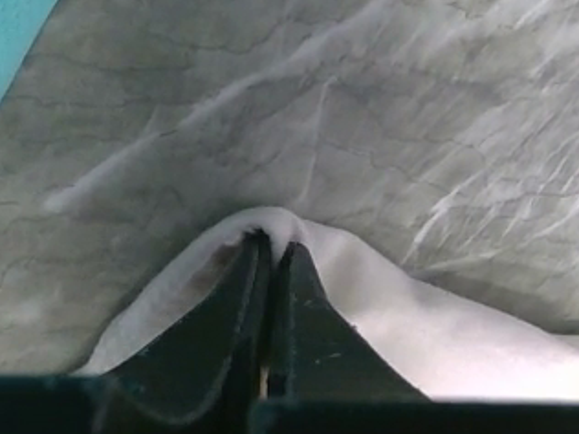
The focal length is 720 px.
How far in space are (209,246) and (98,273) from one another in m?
0.023

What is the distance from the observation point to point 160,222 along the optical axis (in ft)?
0.466

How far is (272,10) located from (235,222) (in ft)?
0.147

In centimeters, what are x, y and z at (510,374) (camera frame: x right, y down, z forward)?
(6.1, 4.3, 19.8)

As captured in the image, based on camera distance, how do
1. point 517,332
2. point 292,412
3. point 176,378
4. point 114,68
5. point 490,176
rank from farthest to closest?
point 517,332
point 490,176
point 114,68
point 176,378
point 292,412

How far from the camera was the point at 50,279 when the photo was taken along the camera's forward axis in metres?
0.142

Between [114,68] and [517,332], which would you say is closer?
[114,68]

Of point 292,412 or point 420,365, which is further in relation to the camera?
point 420,365

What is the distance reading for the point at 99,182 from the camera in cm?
13.2

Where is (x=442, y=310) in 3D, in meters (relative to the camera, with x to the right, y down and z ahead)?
(0.039, 0.023, 0.182)

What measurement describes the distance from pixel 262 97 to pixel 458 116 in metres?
0.045

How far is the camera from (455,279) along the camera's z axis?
184mm

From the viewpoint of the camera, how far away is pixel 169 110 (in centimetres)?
12.7

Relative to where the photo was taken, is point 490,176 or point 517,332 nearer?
point 490,176

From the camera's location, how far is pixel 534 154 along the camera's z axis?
16.5 centimetres

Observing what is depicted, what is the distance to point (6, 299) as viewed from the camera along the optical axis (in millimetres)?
142

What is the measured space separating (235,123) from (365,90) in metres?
0.026

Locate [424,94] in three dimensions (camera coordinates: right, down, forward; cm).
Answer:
(2.7, -2.5, 14.3)

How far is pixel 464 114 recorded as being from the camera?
150 mm

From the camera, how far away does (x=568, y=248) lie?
19.2 centimetres

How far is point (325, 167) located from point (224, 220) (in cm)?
2.3

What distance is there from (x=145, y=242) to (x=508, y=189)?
0.279ft

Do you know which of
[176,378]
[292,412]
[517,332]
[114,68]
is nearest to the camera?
[292,412]
